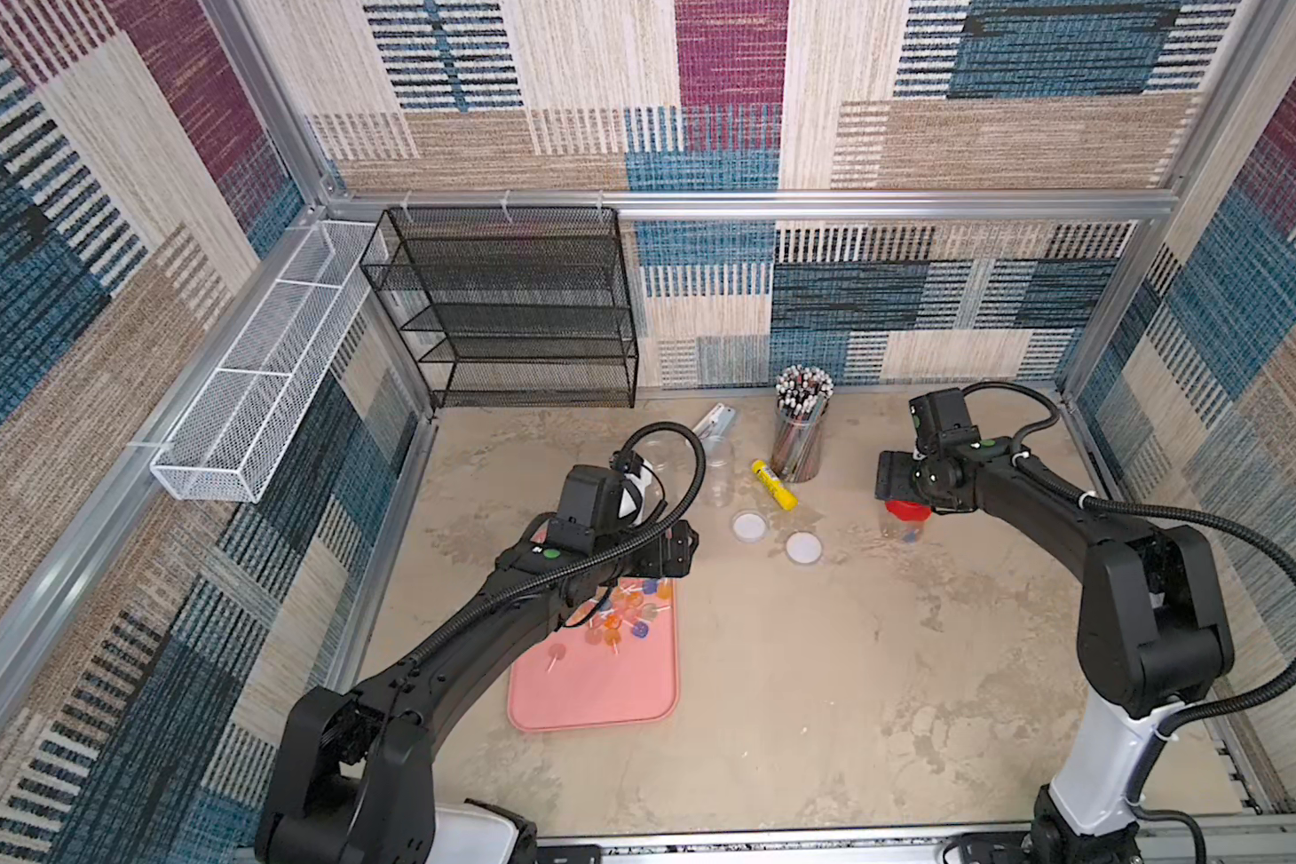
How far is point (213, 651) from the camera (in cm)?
75.5
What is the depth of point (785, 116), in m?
0.89
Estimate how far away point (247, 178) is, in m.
0.82
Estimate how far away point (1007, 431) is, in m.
0.73
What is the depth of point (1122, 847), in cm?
66.8
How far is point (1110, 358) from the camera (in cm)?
115.7
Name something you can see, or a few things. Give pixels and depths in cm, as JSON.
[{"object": "translucent white jar lid", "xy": [750, 527], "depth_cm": 104.6}, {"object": "black wire shelf rack", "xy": [497, 306], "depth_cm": 112.6}, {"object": "white wire mesh basket", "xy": [224, 448], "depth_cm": 71.2}]
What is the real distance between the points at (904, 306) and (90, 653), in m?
1.12
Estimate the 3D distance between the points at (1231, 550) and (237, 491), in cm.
117.1
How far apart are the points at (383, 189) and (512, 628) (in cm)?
72.6
